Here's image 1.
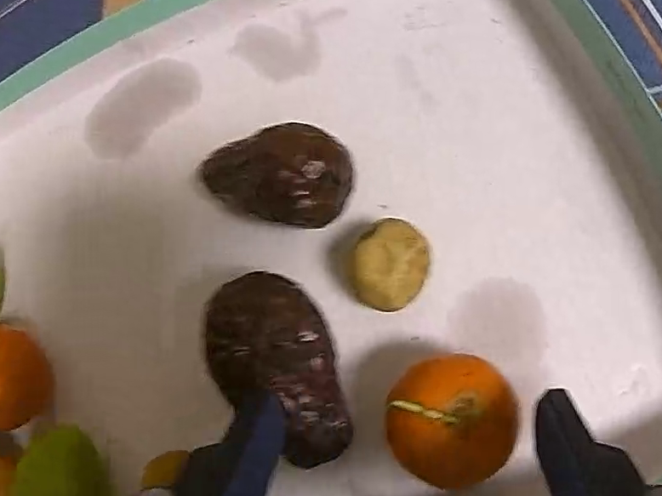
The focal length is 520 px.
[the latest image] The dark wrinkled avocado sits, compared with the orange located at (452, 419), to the left in the photo.
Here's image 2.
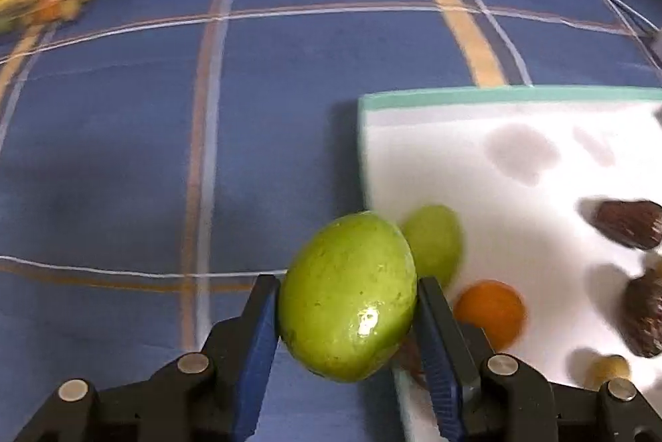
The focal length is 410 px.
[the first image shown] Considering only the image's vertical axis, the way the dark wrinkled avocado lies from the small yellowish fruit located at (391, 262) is down.
